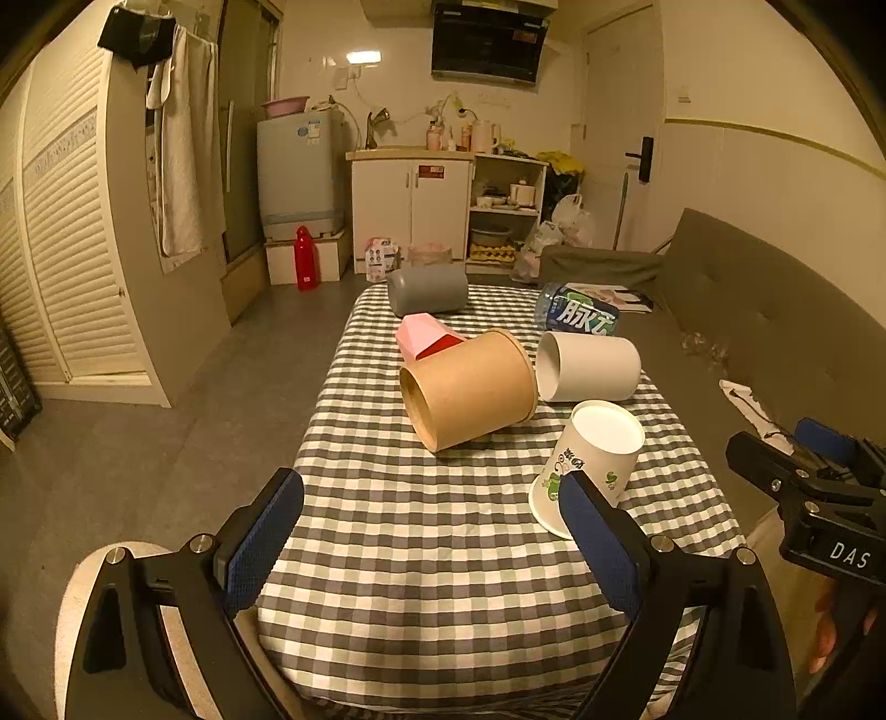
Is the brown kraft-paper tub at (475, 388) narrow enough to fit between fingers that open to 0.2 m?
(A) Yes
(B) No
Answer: (A) Yes
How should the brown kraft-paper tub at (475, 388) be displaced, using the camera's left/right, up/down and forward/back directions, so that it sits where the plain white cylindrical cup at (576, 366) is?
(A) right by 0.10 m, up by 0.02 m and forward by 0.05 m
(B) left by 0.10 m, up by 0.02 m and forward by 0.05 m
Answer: (A) right by 0.10 m, up by 0.02 m and forward by 0.05 m
